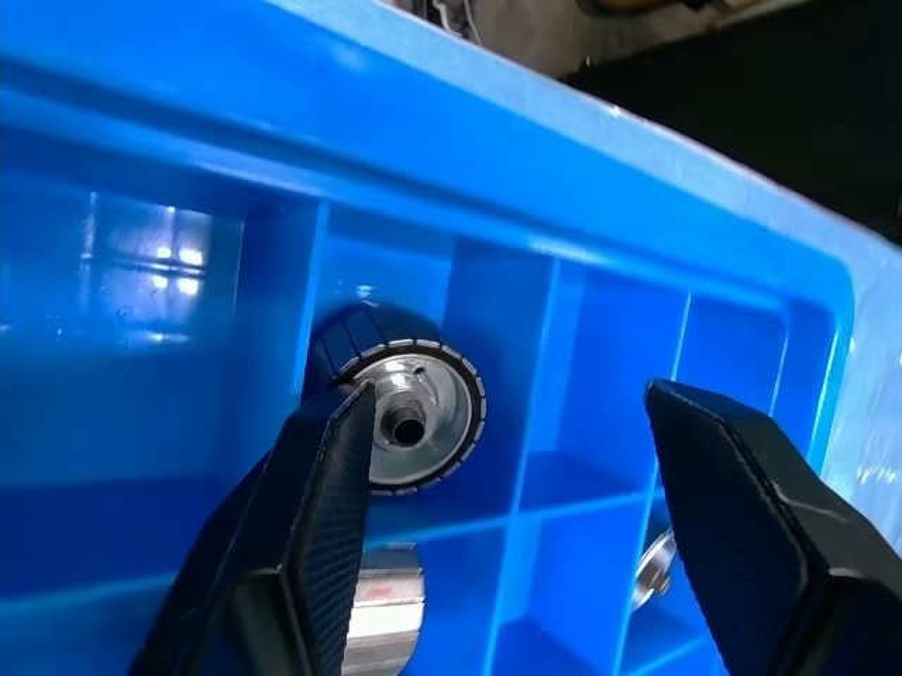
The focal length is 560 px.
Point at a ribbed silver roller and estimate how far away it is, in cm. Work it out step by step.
Pixel: (430, 393)
Edge pixels: (347, 311), (451, 471)
Span in the image = √((451 - 347)² + (471 - 311)²) = 191 px
Actual span ≈ 4.2 cm
Distance = focal length · actual span / span in the image = 560 · 4.2 / 191 = 12.3 cm
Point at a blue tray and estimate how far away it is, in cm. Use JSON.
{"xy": [227, 172], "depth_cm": 7.9}
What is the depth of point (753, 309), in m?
0.156
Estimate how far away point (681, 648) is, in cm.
16.0
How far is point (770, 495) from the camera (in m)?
0.068
